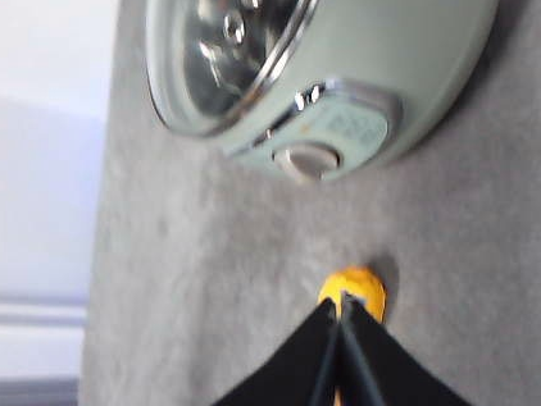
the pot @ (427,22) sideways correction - 4.4 centimetres right.
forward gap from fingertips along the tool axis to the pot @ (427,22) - 20.8 centimetres.
